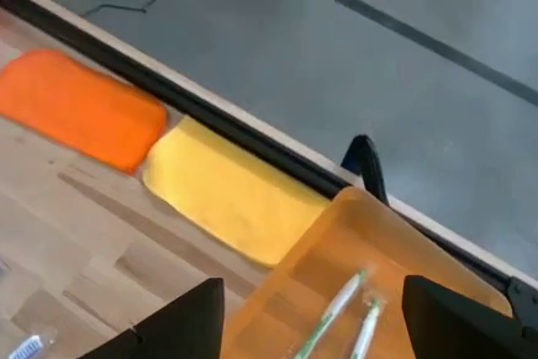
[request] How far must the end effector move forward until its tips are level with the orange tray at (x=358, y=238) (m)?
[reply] 0.286 m.
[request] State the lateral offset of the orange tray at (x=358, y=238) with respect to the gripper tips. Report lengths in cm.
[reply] 6.8 cm to the right.
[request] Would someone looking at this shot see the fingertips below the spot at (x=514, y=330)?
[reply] No.
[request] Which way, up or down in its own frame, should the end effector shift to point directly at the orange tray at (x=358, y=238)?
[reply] Down.
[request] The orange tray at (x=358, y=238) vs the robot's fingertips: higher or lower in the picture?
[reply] Higher.
